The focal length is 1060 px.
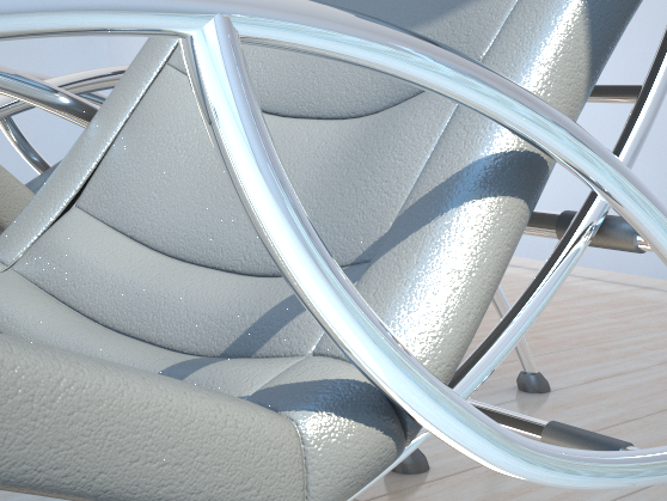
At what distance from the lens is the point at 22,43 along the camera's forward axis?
21.5 ft

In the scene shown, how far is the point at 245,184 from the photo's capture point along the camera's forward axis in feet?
1.99

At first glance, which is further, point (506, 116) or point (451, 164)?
point (451, 164)

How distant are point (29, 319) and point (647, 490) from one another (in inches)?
42.9

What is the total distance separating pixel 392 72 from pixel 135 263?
526 millimetres

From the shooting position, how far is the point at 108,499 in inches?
24.3

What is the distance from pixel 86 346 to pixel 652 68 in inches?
23.2

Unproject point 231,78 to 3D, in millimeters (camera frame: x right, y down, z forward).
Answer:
(-55, -94, 582)

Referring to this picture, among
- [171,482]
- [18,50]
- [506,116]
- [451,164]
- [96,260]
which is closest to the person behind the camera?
[171,482]

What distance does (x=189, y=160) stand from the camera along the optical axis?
1.17 metres

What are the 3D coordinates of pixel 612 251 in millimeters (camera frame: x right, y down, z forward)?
(1074, 5, 4006)

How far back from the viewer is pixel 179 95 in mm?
1247

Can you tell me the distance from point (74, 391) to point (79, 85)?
1.06 m

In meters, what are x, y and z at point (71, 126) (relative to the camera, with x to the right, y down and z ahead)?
(-1.64, -0.78, 6.83)

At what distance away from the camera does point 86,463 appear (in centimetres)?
60

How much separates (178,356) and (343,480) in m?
0.26

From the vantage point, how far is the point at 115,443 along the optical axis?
608 millimetres

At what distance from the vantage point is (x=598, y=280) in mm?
4058

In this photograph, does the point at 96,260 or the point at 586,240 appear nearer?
the point at 586,240

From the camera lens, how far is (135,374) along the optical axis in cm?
63

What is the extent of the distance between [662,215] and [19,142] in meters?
1.75

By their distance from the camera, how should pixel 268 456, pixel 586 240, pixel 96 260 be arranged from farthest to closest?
pixel 96 260, pixel 586 240, pixel 268 456

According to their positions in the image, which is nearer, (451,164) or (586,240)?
(451,164)
